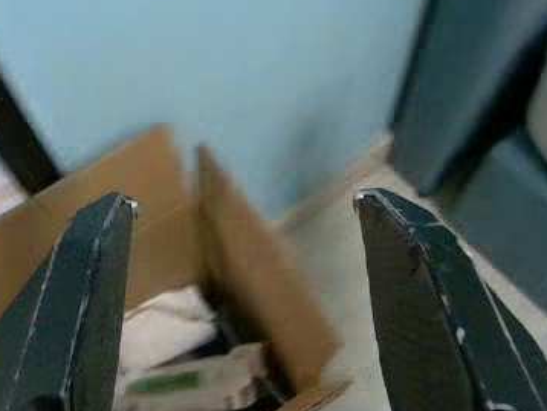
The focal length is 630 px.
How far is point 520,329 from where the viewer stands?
8.1cm

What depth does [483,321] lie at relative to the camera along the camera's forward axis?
0.262 feet

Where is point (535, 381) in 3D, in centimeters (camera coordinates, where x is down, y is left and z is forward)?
(1.9, -2.9, 7.5)

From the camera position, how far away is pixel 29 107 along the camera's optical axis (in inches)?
13.22

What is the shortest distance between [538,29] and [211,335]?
420 mm

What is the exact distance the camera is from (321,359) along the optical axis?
0.47 metres

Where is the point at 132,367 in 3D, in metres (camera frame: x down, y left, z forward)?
(0.156, 0.138, 0.609)

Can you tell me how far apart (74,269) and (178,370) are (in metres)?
0.55

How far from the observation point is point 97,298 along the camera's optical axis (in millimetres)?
82

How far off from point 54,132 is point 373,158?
0.51 meters

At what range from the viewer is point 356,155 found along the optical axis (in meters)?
0.75

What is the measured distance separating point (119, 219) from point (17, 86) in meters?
0.25

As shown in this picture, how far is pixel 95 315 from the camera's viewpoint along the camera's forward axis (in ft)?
0.27

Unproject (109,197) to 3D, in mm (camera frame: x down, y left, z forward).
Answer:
(-1, 29, 106)

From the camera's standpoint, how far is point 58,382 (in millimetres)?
68

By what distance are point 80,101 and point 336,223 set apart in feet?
1.80

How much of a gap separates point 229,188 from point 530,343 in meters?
0.39

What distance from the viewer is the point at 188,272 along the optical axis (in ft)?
2.01
